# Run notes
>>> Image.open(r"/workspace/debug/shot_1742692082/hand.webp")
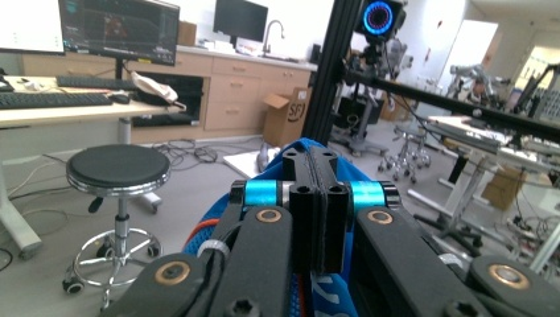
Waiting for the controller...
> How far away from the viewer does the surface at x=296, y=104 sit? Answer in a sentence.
The surface at x=296, y=104 lies at roughly 9.3 feet from the camera.
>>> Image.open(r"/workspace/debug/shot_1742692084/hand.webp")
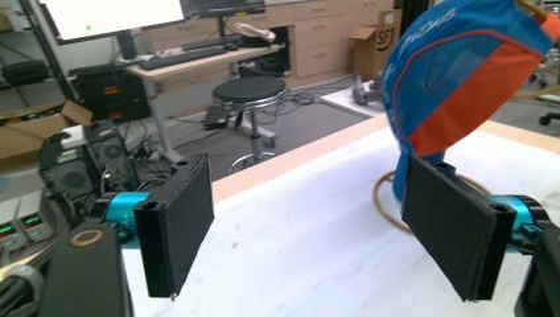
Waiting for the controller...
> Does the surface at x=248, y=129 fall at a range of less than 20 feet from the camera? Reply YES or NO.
YES
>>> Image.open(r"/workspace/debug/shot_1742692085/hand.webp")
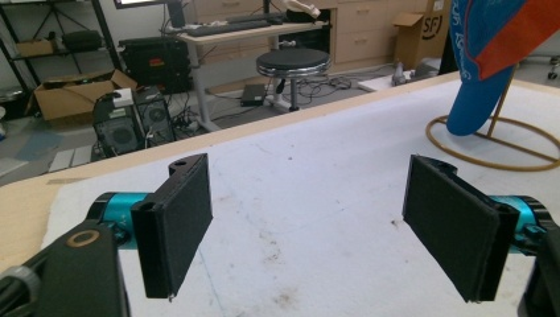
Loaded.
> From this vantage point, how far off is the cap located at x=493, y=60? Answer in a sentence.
The picture puts the cap located at x=493, y=60 at a depth of 1.0 feet.
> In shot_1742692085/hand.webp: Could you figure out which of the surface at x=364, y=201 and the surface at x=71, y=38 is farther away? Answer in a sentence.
In terms of distance to the camera, between the surface at x=364, y=201 and the surface at x=71, y=38 the larger belongs to the surface at x=71, y=38.
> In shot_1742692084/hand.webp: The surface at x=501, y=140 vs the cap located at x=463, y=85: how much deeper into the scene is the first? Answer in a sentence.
The additional distance from the camera to the surface at x=501, y=140, beyond the cap located at x=463, y=85, is 0.9 feet.
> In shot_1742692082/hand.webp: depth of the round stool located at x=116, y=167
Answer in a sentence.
The camera depth at the round stool located at x=116, y=167 is 3.1 feet.
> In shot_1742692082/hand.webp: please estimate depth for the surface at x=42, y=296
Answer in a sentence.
The distance from the camera to the surface at x=42, y=296 is 3.4 feet.
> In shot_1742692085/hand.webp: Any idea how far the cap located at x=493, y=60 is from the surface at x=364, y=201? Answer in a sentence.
The surface at x=364, y=201 lies at a distance from the cap located at x=493, y=60 of about 0.7 feet.
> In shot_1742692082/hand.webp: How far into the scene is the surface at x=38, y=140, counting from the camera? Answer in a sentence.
The distance between the lens and the surface at x=38, y=140 is 4.6 feet.
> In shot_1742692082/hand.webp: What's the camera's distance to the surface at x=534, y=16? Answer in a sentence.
Relative to the camera, the surface at x=534, y=16 sits at a depth of 13.0 feet.
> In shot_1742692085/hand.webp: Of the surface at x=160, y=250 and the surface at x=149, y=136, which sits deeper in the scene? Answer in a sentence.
Comparing how far the surface at x=160, y=250 and the surface at x=149, y=136 are from the camera, the farther is the surface at x=149, y=136.
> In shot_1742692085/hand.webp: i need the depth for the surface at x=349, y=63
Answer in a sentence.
The surface at x=349, y=63 lies at roughly 9.7 feet from the camera.
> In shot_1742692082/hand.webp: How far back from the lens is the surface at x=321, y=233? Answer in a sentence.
The surface at x=321, y=233 appears at a camera distance of 0.3 feet.
